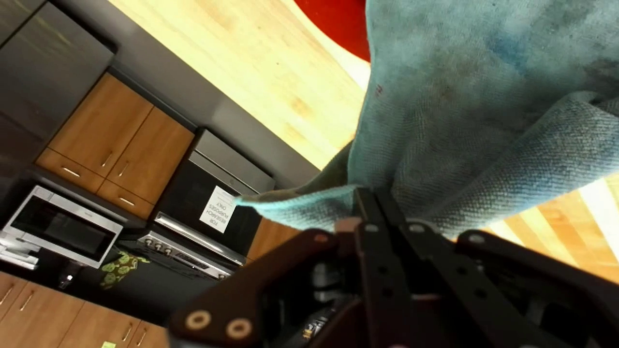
<question>If I'm looking through this camera, how far away is the spot at pixel (44,189)? Reply in plain English.</question>
<answer>Depth: 2.27m.</answer>
<question>Quick check: how far is the spot at pixel (108,190) from the spot at pixel (40,142)? Reply in plain English.</question>
<answer>It comes to 0.53m.</answer>
<question>Tell me how far it is between the spot at pixel (44,189) and the spot at pixel (44,320). Reply in plain English.</question>
<answer>About 0.83m.</answer>
